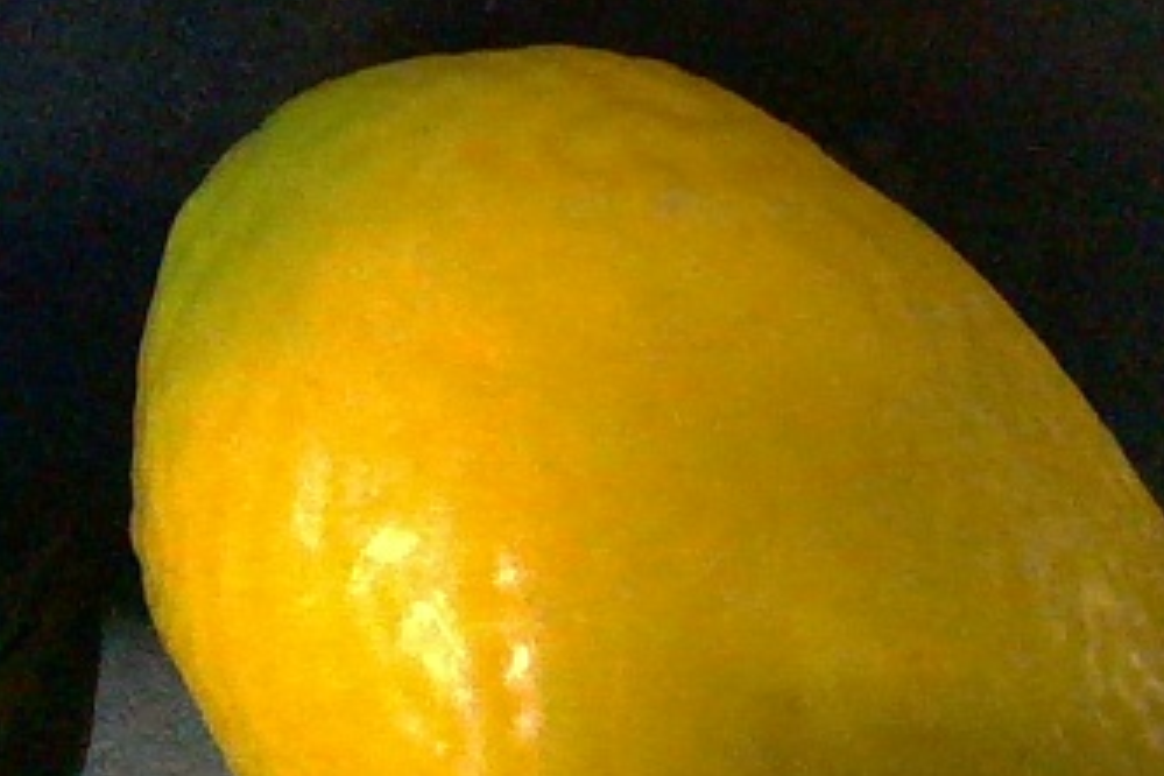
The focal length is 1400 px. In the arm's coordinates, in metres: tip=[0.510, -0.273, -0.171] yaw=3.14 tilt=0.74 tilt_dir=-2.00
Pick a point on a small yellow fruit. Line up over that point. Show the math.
Small yellow fruit: pixel (669, 599)
Spot straight below the gripper: (665, 587)
Offset right in the image ≈ -0.014 m
Offset up in the image ≈ 0.002 m
Image right, in the arm's axes = (cos(yaw), sin(yaw)) = (cos(3.14), sin(3.14)) = (-1.000, 0.002)
Image up, in the arm's axes = (-sin(yaw), cos(yaw)) = (-0.002, -1.000)
Move = offset right * image right + offset up * image up = -0.014 * (-1.000, 0.002) + 0.002 * (-0.002, -1.000) = (0.014, -0.002) m
Goal = tip + move = (0.510, -0.273) + (0.014, -0.002) = (0.524, -0.275) m
Distance to move = sqrt(0.014^2 + (-0.002)^2) = 0.014 m
Lined up before the move (within 0.02 m)? 0.014 < 0.02, so yes
